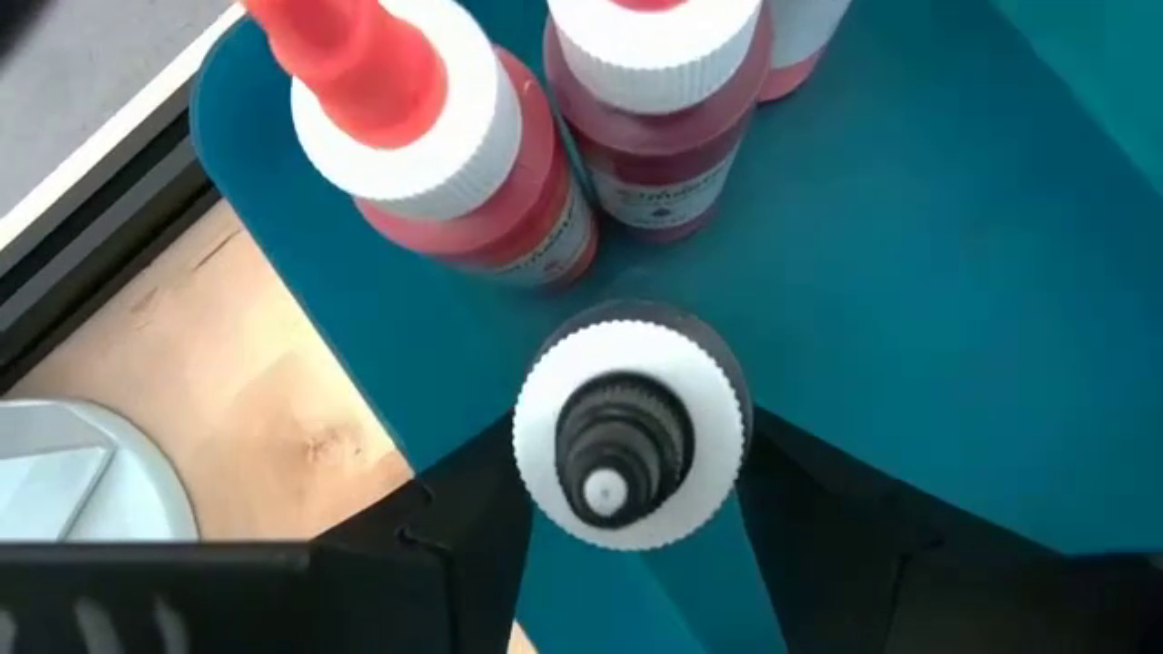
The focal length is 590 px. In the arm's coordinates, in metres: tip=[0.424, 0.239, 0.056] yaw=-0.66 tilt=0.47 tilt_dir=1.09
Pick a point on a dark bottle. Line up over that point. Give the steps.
Dark bottle: at (629, 433)
Going straight down, the gripper lands at: (639, 435)
Error right in the picture ≈ -0.001 m
Error up in the picture ≈ 0.003 m
Picture right, in the arm's axes = (cos(yaw), sin(yaw)) = (cos(-0.66), sin(-0.66)) = (0.790, -0.613)
Picture up, in the arm's axes = (-sin(yaw), cos(yaw)) = (0.613, 0.790)
Move = error right × picture right + error up × picture up = -0.001 × (0.790, -0.613) + 0.003 × (0.613, 0.790) = (0.001, 0.003) m
Target = tip + move = (0.424, 0.239) + (0.001, 0.003) = (0.425, 0.242) m
Distance to move = √(0.001² + 0.003²) = 0.003 m
Already lined up (within 0.02 m)? 0.003 < 0.02, so yes
